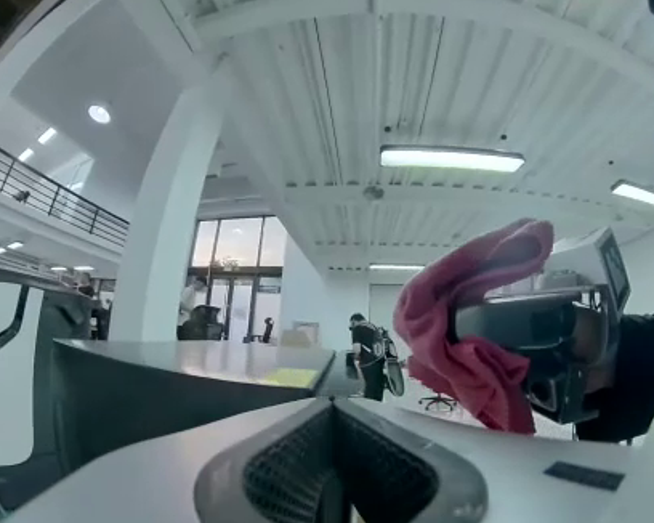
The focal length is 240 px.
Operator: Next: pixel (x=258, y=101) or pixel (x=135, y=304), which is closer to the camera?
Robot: pixel (x=135, y=304)
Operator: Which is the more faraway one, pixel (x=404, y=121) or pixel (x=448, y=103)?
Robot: pixel (x=404, y=121)
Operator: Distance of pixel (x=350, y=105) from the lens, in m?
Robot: approx. 1.79 m
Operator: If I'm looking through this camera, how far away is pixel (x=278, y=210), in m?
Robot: approx. 3.07 m
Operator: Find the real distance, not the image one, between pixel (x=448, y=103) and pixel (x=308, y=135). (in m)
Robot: approx. 1.24 m
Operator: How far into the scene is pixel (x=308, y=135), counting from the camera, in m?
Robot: approx. 2.15 m
